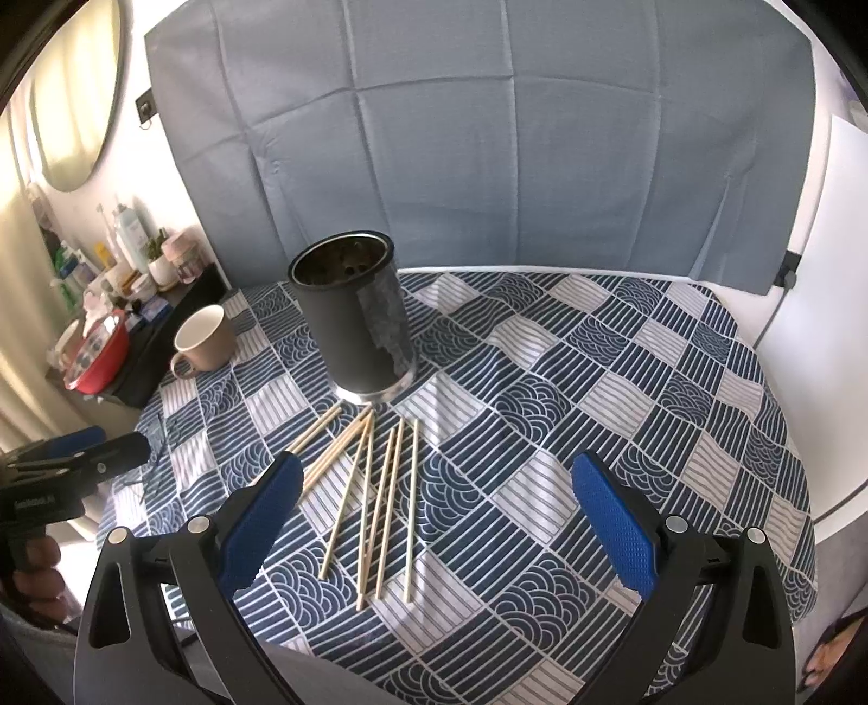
To grasp the dark cylindrical holder at <372, 309>, what opening width is needed?

Just about 9.8 centimeters.

please estimate depth for the dark cylindrical holder at <372, 309>

Close to 30.3 centimeters.

Please tell me how long the dark cylindrical holder at <372, 309> is.

Around 19.4 centimeters, longest side.

The beige mug at <212, 324> — depth?

Looks like 45.0 centimeters.

